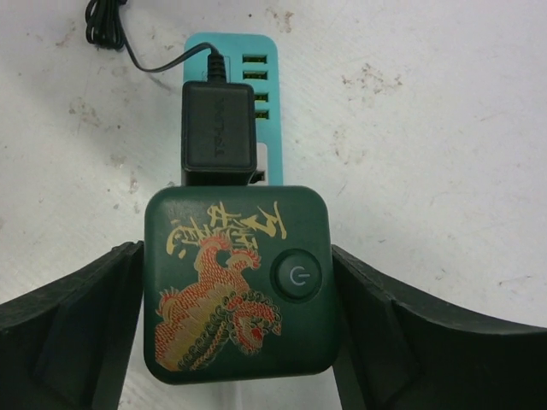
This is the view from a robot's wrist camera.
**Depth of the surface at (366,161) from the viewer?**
About 22 centimeters

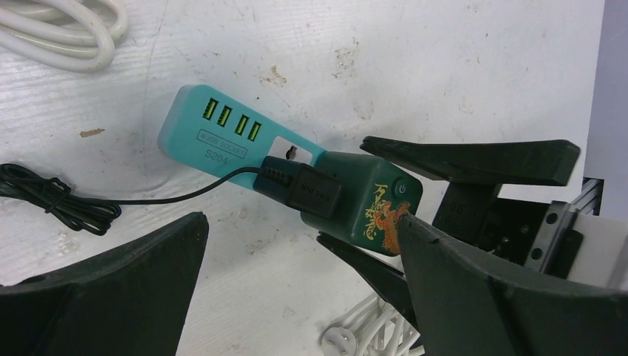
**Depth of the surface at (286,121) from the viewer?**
About 25 centimeters

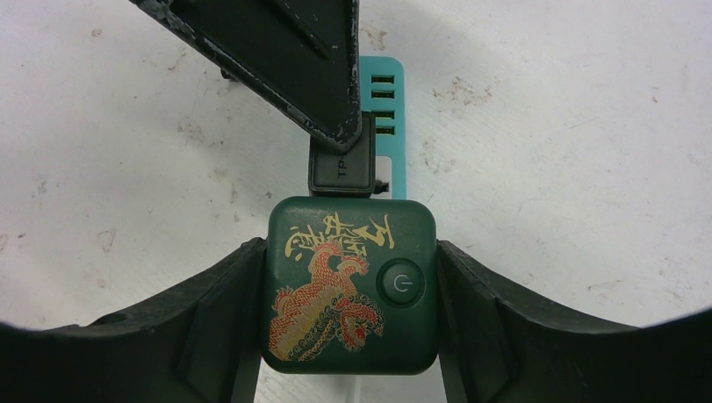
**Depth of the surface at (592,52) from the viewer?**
About 25 centimeters

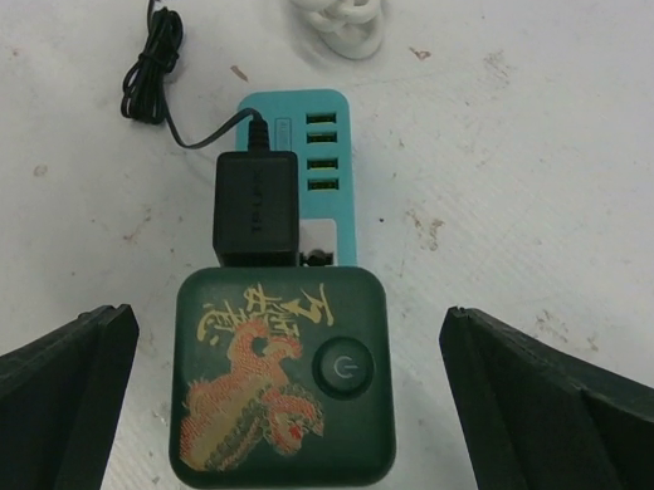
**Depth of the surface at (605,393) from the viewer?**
About 9 centimeters

